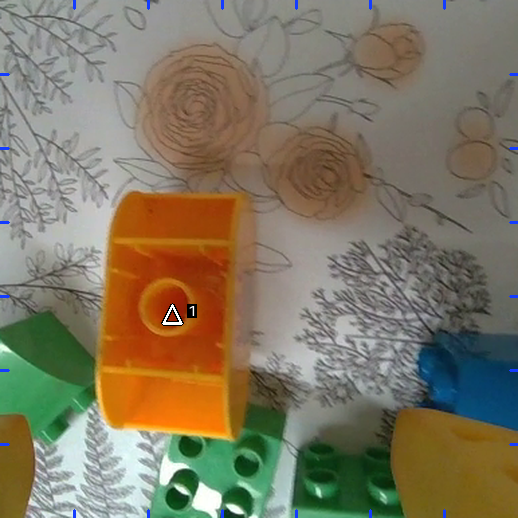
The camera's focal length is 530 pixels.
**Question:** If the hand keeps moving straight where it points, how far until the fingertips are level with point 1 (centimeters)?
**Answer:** 3.8

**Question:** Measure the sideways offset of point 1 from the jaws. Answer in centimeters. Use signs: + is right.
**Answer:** -0.9

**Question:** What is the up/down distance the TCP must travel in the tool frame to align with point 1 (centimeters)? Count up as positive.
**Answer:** +0.1

